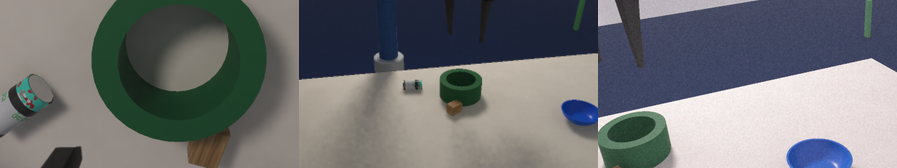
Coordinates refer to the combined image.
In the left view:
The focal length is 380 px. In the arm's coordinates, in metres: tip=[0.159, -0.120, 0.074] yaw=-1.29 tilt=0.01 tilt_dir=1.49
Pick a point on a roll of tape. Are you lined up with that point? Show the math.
Roll of tape: at (191, 105)
Where the gripper would land: (180, 34)
Error right in the image ≈ 0.007 m
Error up in the image ≈ -0.044 m
Image right, in the arm's axes = (cos(yaw), sin(yaw)) = (cos(-1.29), sin(-1.29)) = (0.277, -0.961)
Image up, in the arm's axes = (-sin(yaw), cos(yaw)) = (0.961, 0.277)
Move = error right * image right + error up * image up = 0.007 * (0.277, -0.961) + (-0.044) * (0.961, 0.277) = (-0.040, -0.019) m
Target = tip + move = (0.159, -0.120) + (-0.040, -0.019) = (0.119, -0.139) m
Length of the move = sqrt((-0.040)^2 + (-0.019)^2) = 0.044 m
Lined up (within 0.02 m)? 0.044 >= 0.02, so no
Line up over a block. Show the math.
Block: at (208, 150)
Where the gripper would land: (180, 34)
Error right in the image ≈ 0.022 m
Error up in the image ≈ -0.082 m
Image right, in the arm's axes = (cos(yaw), sin(yaw)) = (cos(-1.29), sin(-1.29)) = (0.277, -0.961)
Image up, in the arm's axes = (-sin(yaw), cos(yaw)) = (0.961, 0.277)
Move = error right * image right + error up * image up = 0.022 * (0.277, -0.961) + (-0.082) * (0.961, 0.277) = (-0.073, -0.044) m
Target = tip + move = (0.159, -0.120) + (-0.073, -0.044) = (0.086, -0.164) m
Length of the move = sqrt((-0.073)^2 + (-0.044)^2) = 0.085 m
Lined up before moving (within 0.02 m)? 0.085 >= 0.02, so no
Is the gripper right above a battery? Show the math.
Battery: at (15, 106)
Where the gripper would land: (180, 34)
Error right in the image ≈ -0.117 m
Error up in the image ≈ -0.045 m
Image right, in the arm's axes = (cos(yaw), sin(yaw)) = (cos(-1.29), sin(-1.29)) = (0.277, -0.961)
Image up, in the arm's axes = (-sin(yaw), cos(yaw)) = (0.961, 0.277)
Move = error right * image right + error up * image up = -0.117 * (0.277, -0.961) + (-0.045) * (0.961, 0.277) = (-0.076, 0.100) m
Target = tip + move = (0.159, -0.120) + (-0.076, 0.100) = (0.083, -0.020) m
Length of the move = sqrt((-0.076)^2 + 0.100^2) = 0.126 m
Lined up (within 0.02 m)? 0.126 >= 0.02, so no
